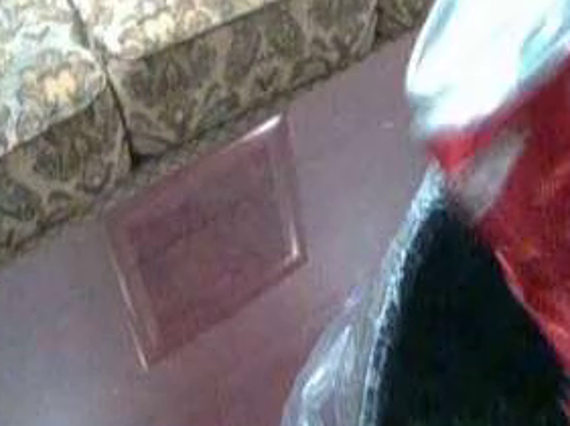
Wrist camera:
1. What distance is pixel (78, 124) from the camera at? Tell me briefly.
Somewhere near 1197 millimeters.
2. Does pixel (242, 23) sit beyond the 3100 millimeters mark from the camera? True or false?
false
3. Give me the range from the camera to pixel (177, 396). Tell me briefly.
Approximately 672 millimeters.
